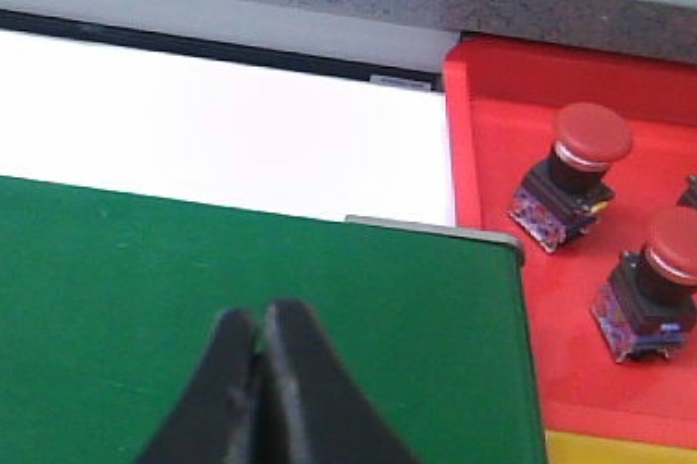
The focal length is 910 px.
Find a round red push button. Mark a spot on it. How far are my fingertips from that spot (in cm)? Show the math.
Where the fingertips would meet: pixel (278, 378), depth ≈ 11.7 cm
Round red push button: pixel (590, 132), depth ≈ 43.8 cm
Ahead = object depth − fingertip depth = 43.8 − 11.7 = 32.1 cm
Right of the fingertips ≈ 15.8 cm
Down from the fingertips ≈ -3.0 cm
Distance = √(ahead² + right² + down²) = √(32.1² + 15.8² + (-3.0)²) = 35.9 cm
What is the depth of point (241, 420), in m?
0.085
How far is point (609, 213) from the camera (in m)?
0.504
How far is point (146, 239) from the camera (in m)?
0.375
